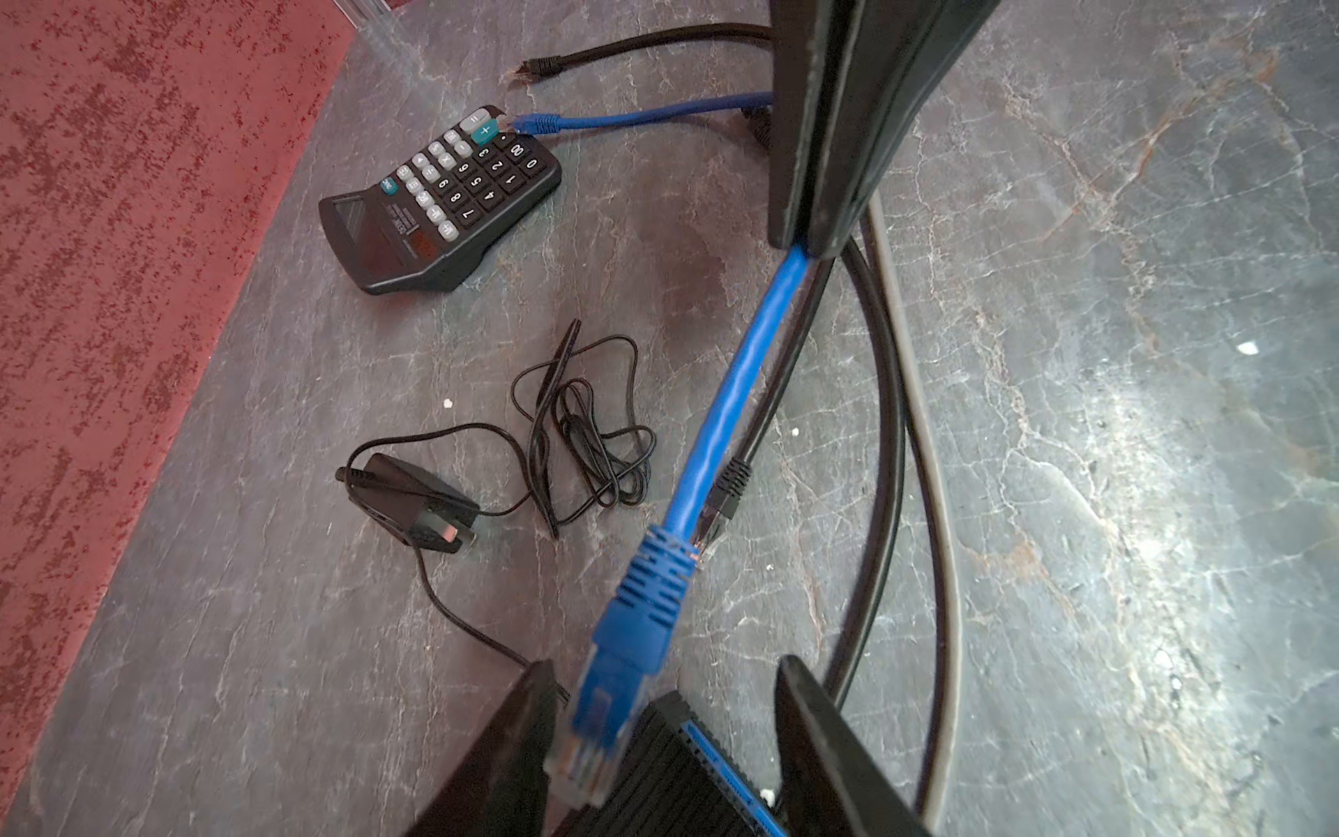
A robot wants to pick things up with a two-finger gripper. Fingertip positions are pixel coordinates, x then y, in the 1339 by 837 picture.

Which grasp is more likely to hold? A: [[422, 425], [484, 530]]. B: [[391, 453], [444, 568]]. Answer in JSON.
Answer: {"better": "B", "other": "slips"}

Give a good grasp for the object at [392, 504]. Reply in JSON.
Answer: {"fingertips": [[390, 557], [444, 460]]}

